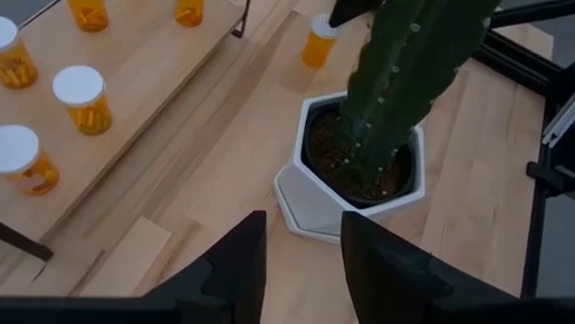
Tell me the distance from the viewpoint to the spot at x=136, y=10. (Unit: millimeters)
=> 480 mm
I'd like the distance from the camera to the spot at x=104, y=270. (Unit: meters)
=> 0.372 m
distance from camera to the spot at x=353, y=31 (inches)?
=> 24.8 in
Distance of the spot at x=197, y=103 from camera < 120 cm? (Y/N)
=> Y
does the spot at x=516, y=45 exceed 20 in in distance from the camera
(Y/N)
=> Y
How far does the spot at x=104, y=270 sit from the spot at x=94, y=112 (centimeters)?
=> 16.6 cm
